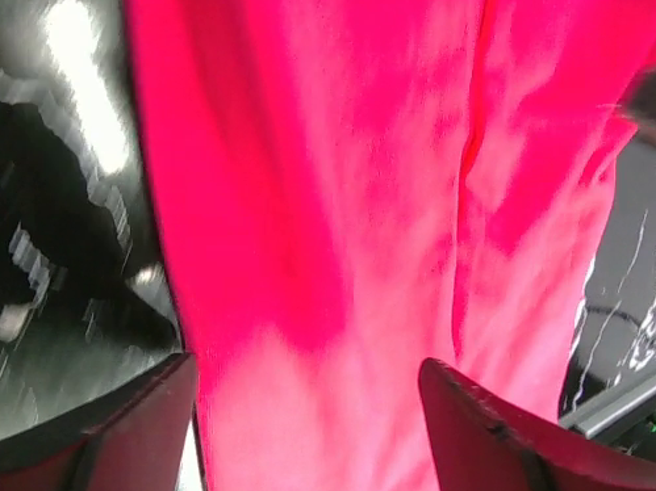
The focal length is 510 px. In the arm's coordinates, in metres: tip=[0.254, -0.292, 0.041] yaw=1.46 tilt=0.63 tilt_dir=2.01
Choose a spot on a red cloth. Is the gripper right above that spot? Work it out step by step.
Red cloth: at (383, 156)
Where the gripper would land: (271, 331)
Gap right in the image: about 0.040 m
Gap up in the image: about 0.051 m
Image right, in the arm's axes = (cos(yaw), sin(yaw)) = (cos(1.46), sin(1.46)) = (0.111, 0.994)
Image up, in the arm's axes = (-sin(yaw), cos(yaw)) = (-0.994, 0.111)
Move = gap right * image right + gap up * image up = 0.040 * (0.111, 0.994) + 0.051 * (-0.994, 0.111) = (-0.046, 0.045) m
New position = tip + move = (0.254, -0.292) + (-0.046, 0.045) = (0.208, -0.247) m
Length of the move = sqrt((-0.046)^2 + 0.045^2) = 0.064 m
Lined up (within 0.02 m)? 0.064 >= 0.02, so no
